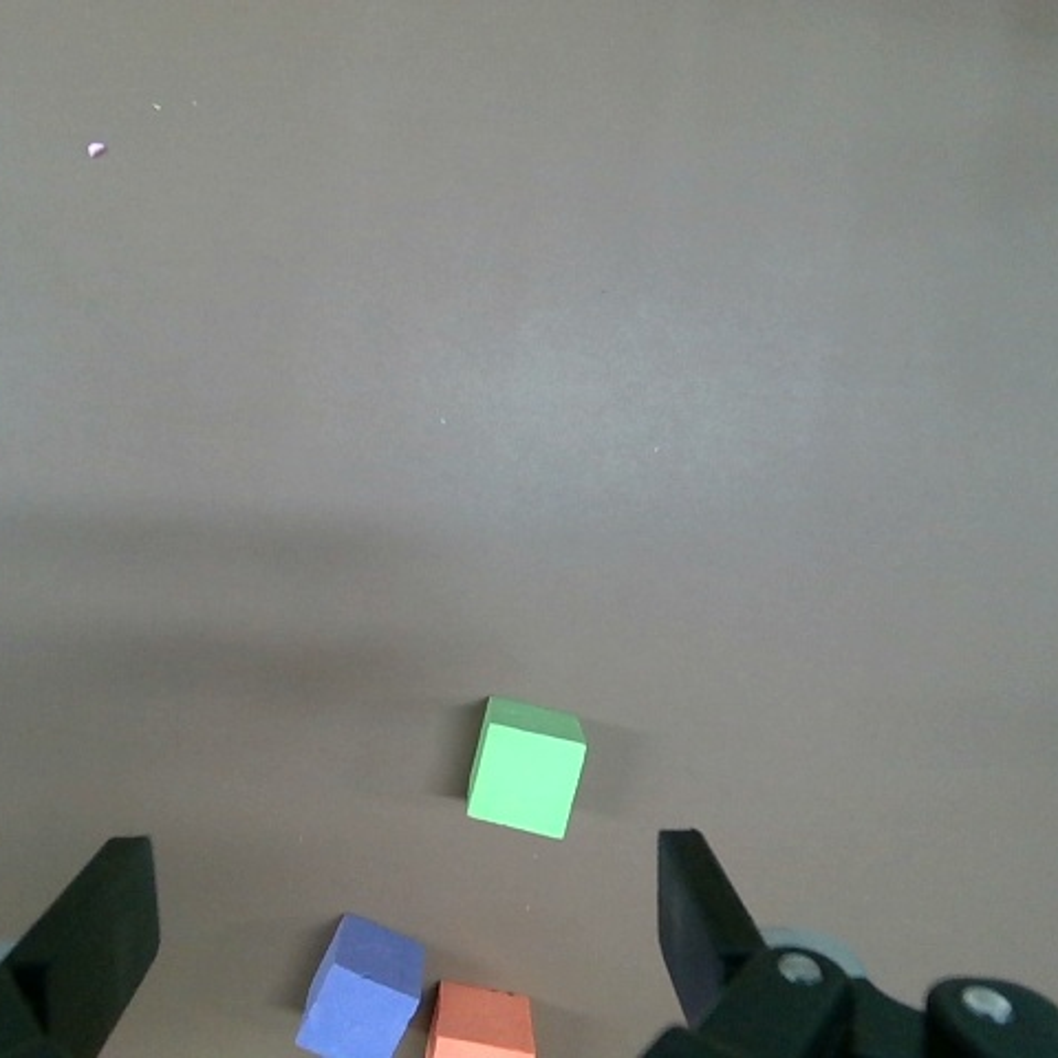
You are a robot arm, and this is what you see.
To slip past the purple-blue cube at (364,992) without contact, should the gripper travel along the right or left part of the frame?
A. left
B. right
B

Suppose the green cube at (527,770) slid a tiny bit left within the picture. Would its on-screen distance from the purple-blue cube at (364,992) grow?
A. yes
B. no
B

